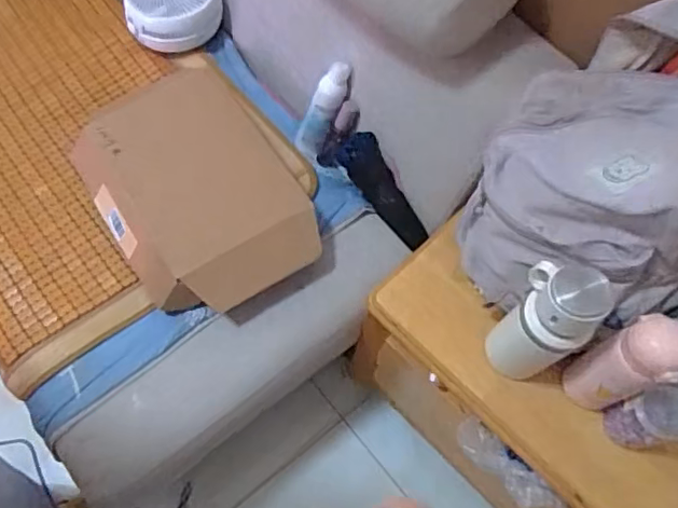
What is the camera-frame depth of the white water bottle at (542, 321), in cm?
74.0
